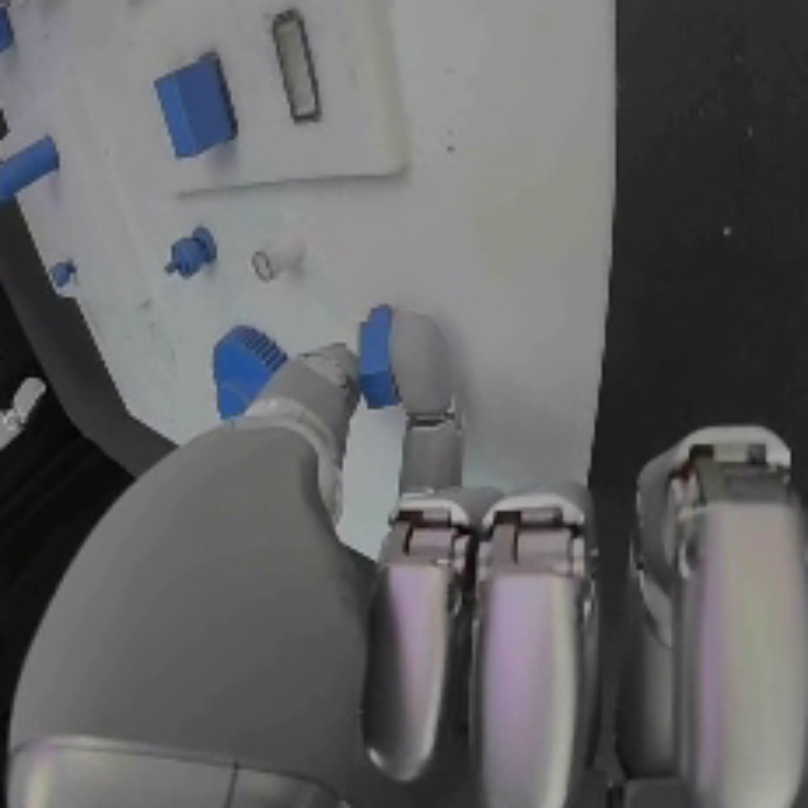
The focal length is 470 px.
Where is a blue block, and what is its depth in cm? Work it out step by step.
Position in the image: (197, 110)
Edge pixels: (184, 68), (210, 147)
Span in the image = √((210 − 184)² + (147 − 68)²) = 83 px
Actual span ≈ 2.1 cm
Distance from the camera = focal length × actual span ÷ span in the image = 470 × 2.1 ÷ 83 = 11.9 cm
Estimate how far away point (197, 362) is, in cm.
24.5
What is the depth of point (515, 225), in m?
0.104
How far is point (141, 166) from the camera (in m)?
0.183
